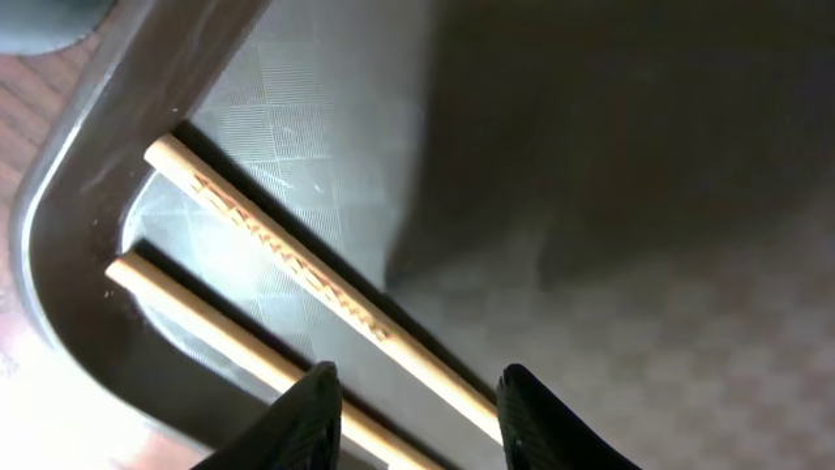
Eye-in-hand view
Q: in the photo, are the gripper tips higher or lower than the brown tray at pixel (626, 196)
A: lower
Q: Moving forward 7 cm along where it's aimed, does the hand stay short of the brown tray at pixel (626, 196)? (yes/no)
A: no
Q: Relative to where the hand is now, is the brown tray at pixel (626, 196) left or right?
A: right
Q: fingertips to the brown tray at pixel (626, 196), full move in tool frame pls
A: right 5.3 cm; up 3.4 cm; forward 3.0 cm
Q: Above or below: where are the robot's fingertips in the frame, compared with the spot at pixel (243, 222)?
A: below
